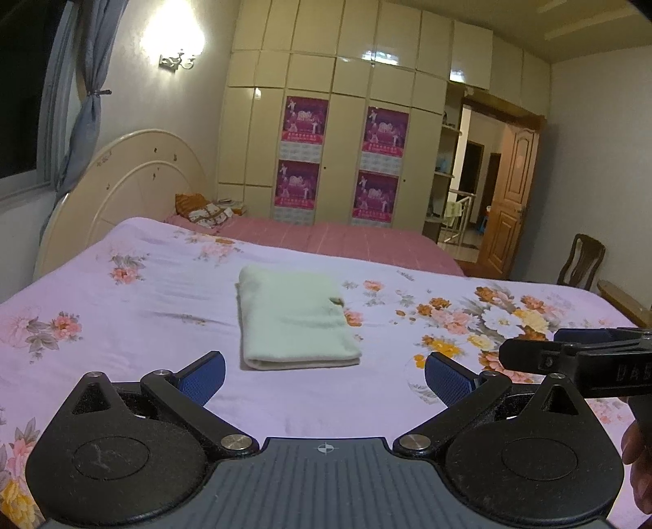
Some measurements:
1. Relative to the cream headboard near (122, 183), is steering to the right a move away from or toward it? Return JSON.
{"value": "away from"}
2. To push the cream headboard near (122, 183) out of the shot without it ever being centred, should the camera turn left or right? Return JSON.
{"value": "right"}
